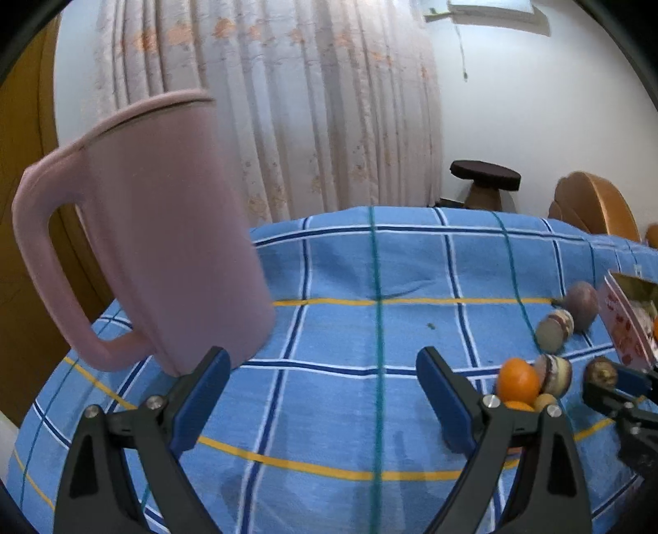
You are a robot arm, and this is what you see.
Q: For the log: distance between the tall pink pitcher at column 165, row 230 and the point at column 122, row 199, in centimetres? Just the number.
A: 3.5
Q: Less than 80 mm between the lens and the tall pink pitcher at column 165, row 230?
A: no
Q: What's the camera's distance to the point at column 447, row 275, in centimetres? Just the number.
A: 23.4
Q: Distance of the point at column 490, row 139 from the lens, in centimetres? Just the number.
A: 164.5
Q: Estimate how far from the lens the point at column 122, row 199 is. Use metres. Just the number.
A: 0.107
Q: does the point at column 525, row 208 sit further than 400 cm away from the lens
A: no
